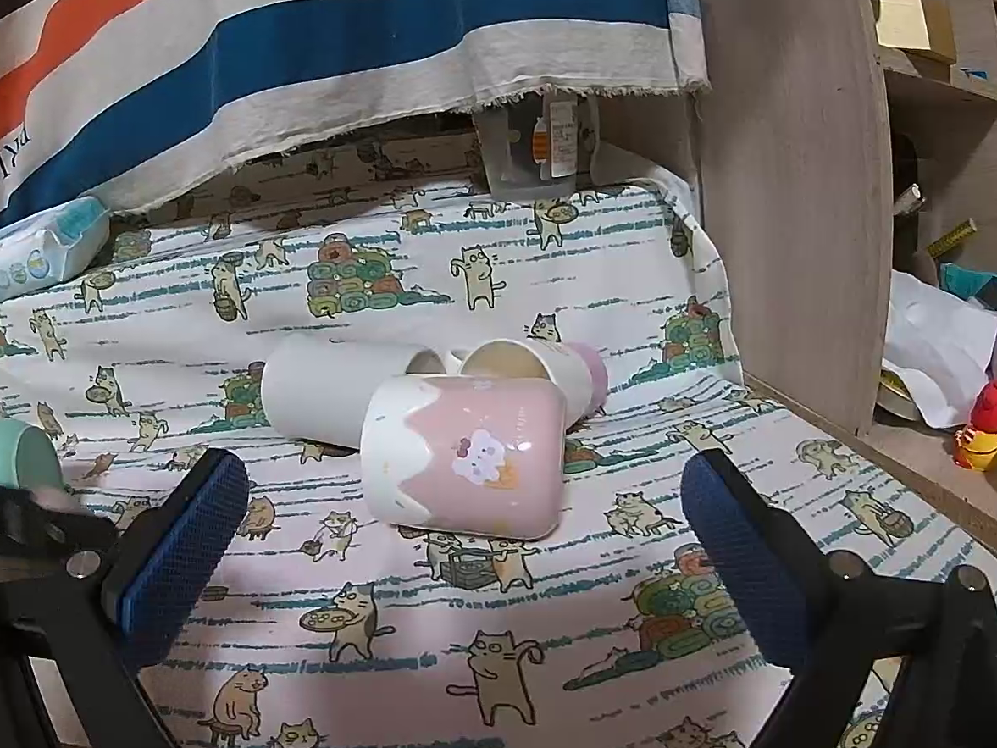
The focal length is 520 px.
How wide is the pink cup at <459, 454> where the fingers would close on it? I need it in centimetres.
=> Maybe 9.4 centimetres.
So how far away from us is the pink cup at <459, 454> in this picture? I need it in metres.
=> About 0.227 metres from the camera.
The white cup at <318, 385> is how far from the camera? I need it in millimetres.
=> The white cup at <318, 385> sits about 335 millimetres away.
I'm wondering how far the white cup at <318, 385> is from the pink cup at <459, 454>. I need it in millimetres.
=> 145 millimetres
